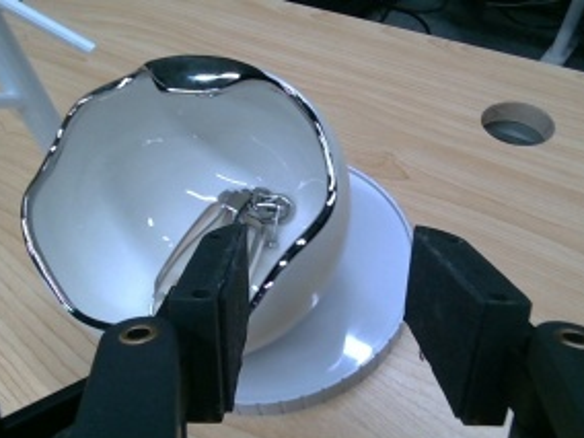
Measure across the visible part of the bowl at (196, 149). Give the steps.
Real size ≈ 13.6 cm
Opposite edges: (37, 174), (348, 221)
Size in the image = √((348 - 37)² + (221 - 174)²) = 315 px
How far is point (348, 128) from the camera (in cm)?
33.0
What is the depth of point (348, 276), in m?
0.237
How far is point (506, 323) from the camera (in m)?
0.075
